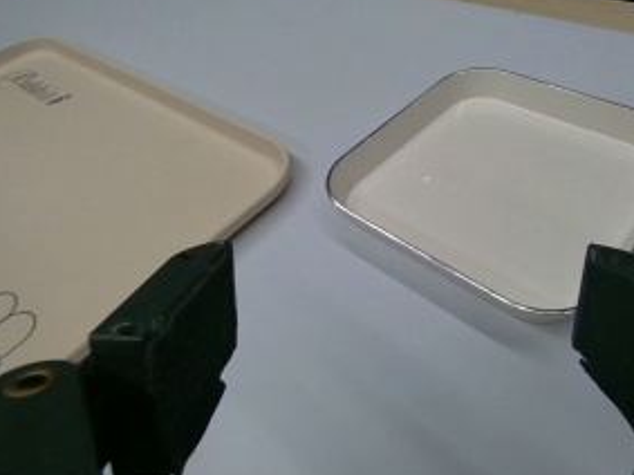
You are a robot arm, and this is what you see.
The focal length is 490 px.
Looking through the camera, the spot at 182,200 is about 29.7 cm away.
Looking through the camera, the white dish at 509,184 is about 25.6 cm away.
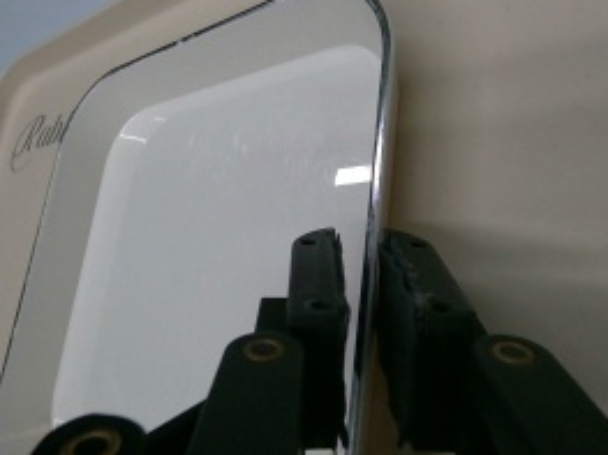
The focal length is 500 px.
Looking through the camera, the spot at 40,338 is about 19.2 cm away.
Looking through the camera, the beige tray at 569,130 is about 10.3 cm away.
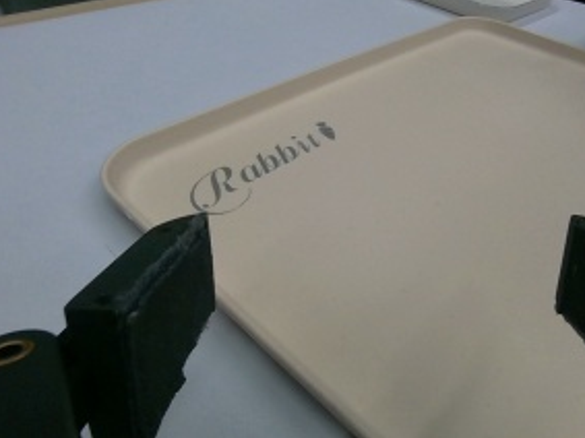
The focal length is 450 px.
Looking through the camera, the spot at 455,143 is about 26.6 cm away.
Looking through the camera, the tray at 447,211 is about 22.2 cm away.
